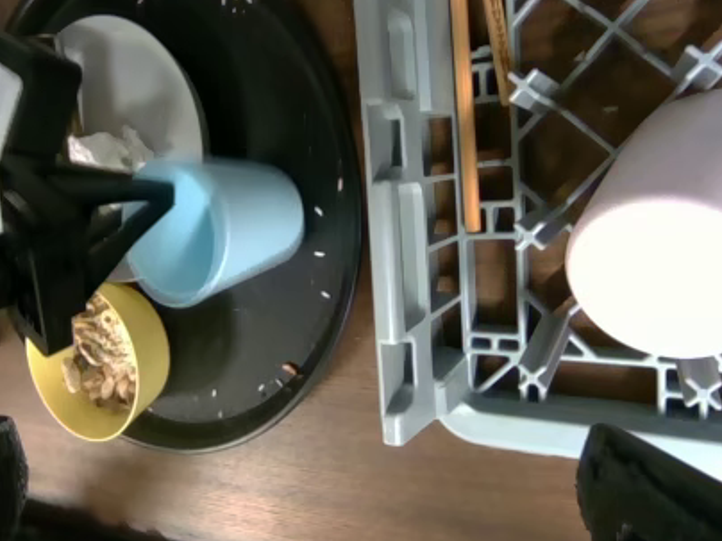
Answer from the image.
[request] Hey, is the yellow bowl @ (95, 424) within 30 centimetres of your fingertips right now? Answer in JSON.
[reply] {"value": false}
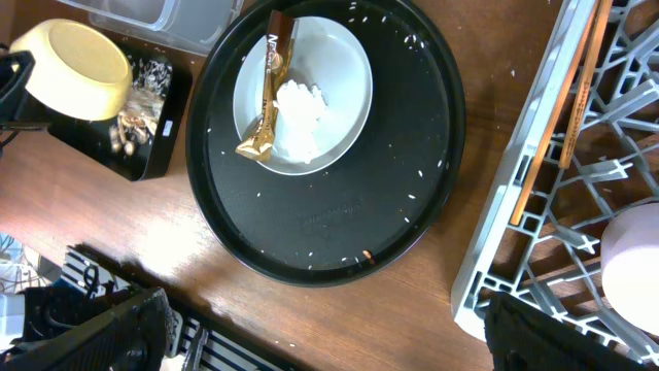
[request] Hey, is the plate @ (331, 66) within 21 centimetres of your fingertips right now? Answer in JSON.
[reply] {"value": false}
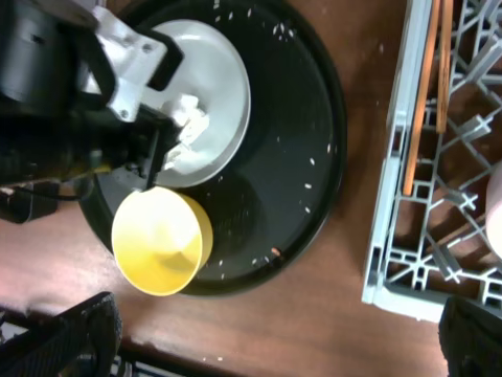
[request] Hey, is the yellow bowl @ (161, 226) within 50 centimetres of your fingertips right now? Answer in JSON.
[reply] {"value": true}
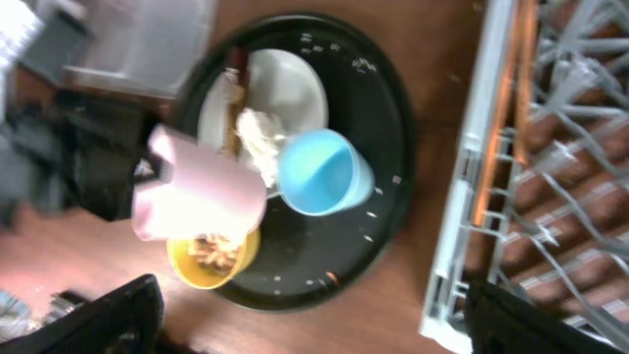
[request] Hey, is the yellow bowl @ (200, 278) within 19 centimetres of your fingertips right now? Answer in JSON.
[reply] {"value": false}
